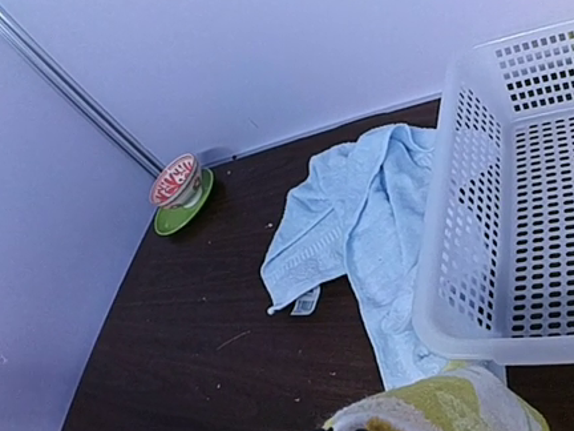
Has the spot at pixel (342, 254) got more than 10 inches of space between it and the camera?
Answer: Yep.
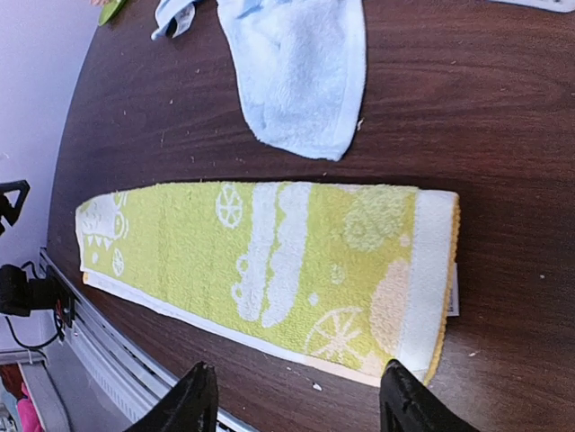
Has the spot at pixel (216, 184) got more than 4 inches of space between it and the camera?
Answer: Yep.
